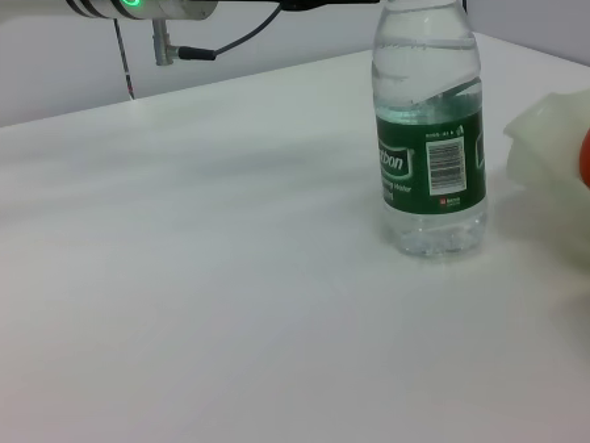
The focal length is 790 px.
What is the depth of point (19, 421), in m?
0.37
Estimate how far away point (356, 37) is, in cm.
92.5
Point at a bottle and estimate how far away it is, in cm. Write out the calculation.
Location: (425, 67)
Edge pixels: (375, 96), (481, 91)
Size in the image = sqrt((481 - 375)**2 + (96 - 91)**2) = 106 px
Actual size ~ 5.8 cm
Distance from the camera = focal length * actual size / size in the image = 790 * 5.8 / 106 = 43.2 cm
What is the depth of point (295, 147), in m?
0.66
